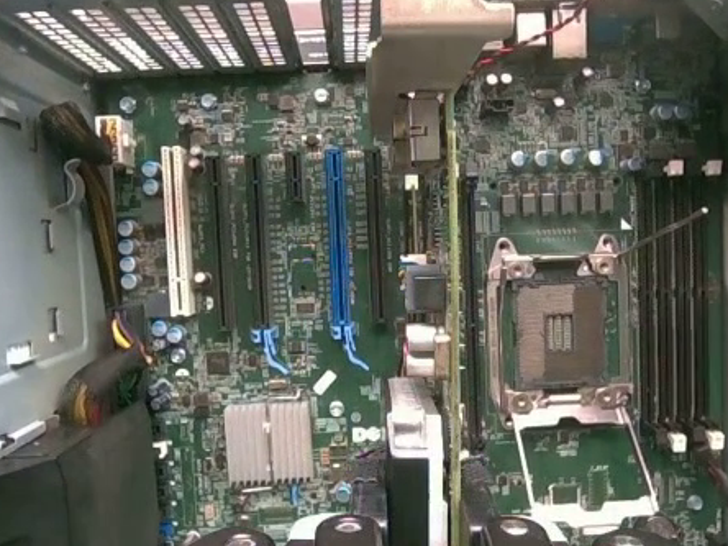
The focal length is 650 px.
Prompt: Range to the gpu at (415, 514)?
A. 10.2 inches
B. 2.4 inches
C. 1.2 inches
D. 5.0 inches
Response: D

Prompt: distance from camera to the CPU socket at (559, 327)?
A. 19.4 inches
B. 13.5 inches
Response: B

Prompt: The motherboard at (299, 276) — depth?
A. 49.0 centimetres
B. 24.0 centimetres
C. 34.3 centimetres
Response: C

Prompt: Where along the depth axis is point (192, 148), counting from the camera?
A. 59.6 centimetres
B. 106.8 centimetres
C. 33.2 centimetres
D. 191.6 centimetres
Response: C

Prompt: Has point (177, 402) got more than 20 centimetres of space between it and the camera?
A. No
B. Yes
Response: B

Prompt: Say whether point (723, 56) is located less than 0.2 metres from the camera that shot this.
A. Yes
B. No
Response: B

